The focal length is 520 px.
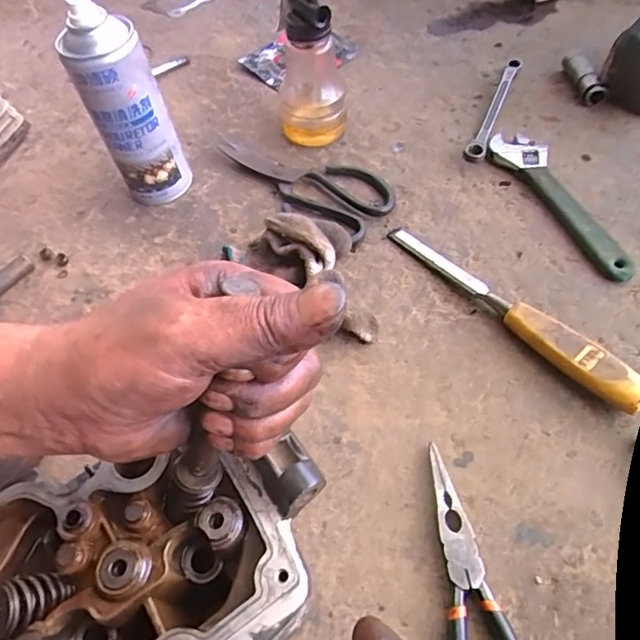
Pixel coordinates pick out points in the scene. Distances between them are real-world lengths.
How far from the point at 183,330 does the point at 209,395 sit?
0.136 ft

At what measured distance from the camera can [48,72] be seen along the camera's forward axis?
70.1 cm

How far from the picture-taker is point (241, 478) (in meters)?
0.28

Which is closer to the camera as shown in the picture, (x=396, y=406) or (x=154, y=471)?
(x=154, y=471)

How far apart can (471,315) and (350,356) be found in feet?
0.36

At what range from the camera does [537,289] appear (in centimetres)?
44.4

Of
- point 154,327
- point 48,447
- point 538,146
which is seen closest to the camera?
point 154,327

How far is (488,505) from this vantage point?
347mm

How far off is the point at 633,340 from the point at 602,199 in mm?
173

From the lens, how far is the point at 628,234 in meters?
0.48

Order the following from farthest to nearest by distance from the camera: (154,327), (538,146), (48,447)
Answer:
(538,146)
(48,447)
(154,327)

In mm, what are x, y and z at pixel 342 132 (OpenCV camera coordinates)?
(25, -206, 572)

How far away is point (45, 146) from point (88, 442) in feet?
1.67

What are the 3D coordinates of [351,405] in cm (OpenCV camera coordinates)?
(2.4, 6.5, 39.5)

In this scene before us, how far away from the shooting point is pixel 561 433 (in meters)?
0.37

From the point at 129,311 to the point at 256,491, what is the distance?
0.13m

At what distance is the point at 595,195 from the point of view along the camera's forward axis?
515 millimetres

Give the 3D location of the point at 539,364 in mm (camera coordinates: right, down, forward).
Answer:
(170, 35, 404)

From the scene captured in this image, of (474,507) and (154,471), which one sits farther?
(474,507)

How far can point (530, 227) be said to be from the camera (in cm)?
48.7

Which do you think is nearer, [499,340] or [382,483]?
[382,483]

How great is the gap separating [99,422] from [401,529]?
214 mm

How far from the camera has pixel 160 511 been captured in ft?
0.96
